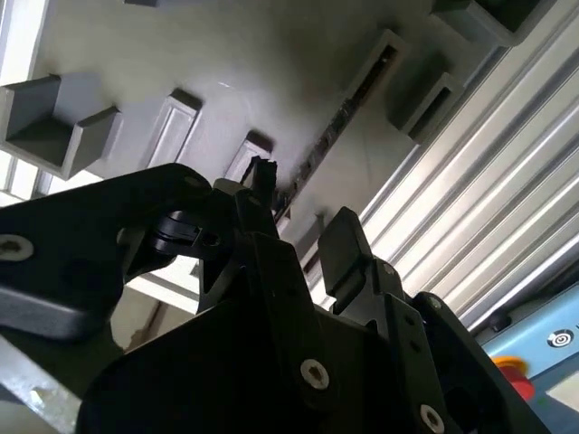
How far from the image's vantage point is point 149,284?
0.904 feet

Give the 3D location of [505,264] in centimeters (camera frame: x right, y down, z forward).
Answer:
(16.1, 3.6, 26.4)

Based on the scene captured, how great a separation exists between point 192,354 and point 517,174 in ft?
0.79

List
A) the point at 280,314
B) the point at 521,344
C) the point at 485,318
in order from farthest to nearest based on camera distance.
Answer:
1. the point at 485,318
2. the point at 521,344
3. the point at 280,314

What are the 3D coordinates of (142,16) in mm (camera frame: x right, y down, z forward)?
(-74, -102, 180)

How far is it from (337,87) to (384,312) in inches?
5.60

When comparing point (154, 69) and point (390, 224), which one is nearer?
point (154, 69)

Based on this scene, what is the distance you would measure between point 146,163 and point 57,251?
0.517ft

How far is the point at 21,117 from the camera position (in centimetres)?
18.0

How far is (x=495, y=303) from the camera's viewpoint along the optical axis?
0.28m

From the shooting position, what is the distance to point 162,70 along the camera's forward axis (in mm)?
193

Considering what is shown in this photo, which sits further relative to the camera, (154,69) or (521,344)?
(521,344)

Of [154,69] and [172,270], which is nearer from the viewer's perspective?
[154,69]

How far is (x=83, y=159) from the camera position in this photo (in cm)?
19.3

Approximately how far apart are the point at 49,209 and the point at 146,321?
43.5 cm

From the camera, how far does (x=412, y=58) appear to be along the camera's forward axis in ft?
0.62

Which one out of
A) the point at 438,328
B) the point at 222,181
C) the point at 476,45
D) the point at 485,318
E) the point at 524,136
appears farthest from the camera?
the point at 485,318

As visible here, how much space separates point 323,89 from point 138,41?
0.10 meters

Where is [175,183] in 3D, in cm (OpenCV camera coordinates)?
(-3.2, -0.9, 10.2)

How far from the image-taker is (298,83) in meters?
0.20

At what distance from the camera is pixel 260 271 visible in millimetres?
81

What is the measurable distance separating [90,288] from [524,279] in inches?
11.87

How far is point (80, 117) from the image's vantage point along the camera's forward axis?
20.6 centimetres
